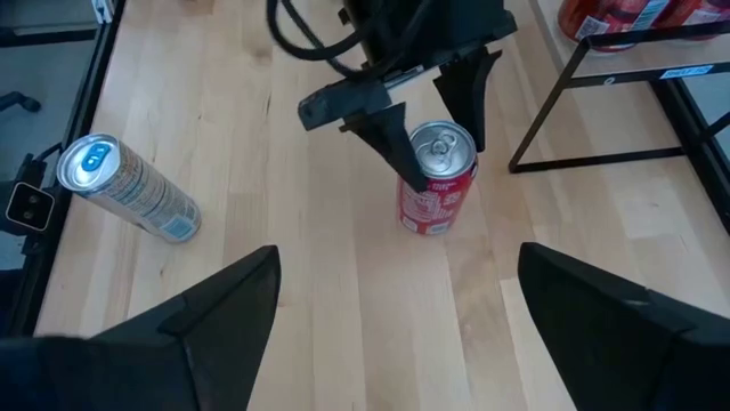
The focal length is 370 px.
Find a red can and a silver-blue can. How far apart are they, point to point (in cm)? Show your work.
Red can: at (432, 188), depth ~ 30.5 cm
Silver-blue can: at (127, 188), depth ~ 29.9 cm
Gap in the image plane ~ 24.9 cm
Depth gap = 30.5 - 29.9 = 0.6 cm
Distance = sqrt(gap in the image plane**2 + depth gap**2) = sqrt(24.9**2 + 0.6**2) = 24.9 cm
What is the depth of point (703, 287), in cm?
35.8
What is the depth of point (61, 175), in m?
0.287
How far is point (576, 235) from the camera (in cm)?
38.5
